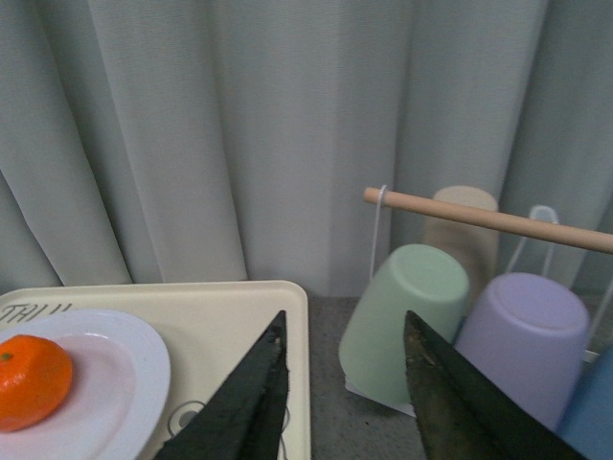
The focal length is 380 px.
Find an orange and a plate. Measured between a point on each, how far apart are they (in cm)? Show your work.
Orange: at (34, 364), depth ≈ 31.1 cm
Plate: at (105, 421), depth ≈ 32.9 cm
Offset across the image ≈ 7.4 cm
Depth offset = 32.9 − 31.1 = 1.8 cm
Total distance = √(offset across the image² + depth offset²) = √(7.4² + 1.8²) = 7.6 cm
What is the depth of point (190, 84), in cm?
33.1
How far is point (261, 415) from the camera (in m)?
0.068
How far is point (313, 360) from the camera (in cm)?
38.7
